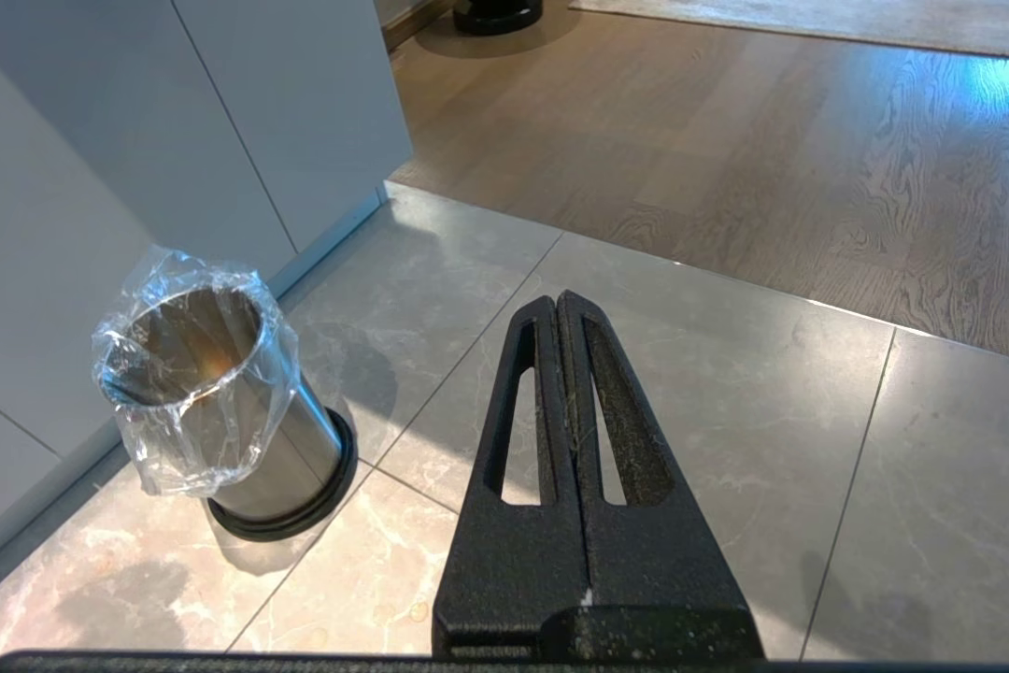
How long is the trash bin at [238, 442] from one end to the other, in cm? That's around 39.0 cm.
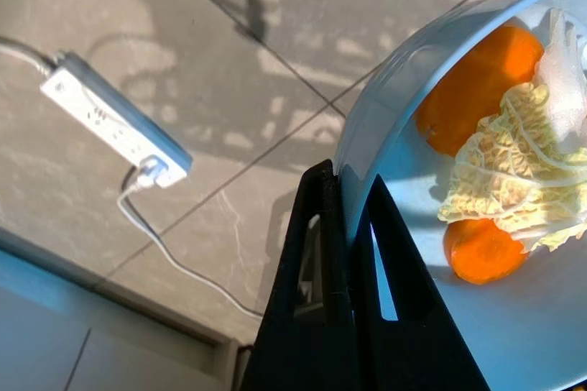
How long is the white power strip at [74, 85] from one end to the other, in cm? That's around 20.5 cm.
